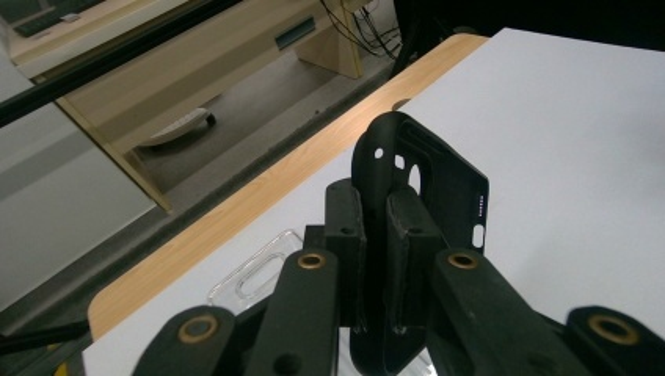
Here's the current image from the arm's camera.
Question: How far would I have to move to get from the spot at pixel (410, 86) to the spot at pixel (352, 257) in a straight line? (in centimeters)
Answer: 57.5 cm.

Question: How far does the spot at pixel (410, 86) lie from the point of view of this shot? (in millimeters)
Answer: 603 mm.

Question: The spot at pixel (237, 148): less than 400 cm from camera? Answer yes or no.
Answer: Yes.

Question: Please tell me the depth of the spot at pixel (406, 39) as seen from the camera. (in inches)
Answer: 59.3 in.

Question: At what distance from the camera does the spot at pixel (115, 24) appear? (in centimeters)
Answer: 105.1 cm.

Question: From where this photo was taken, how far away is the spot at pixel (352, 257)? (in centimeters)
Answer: 7.9 cm.

